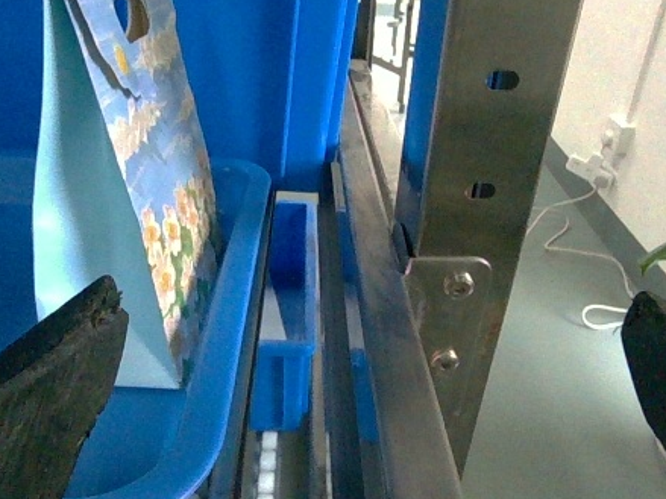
the floral-printed gift bag lateral position vs fingertips - 0.082 meters to the left
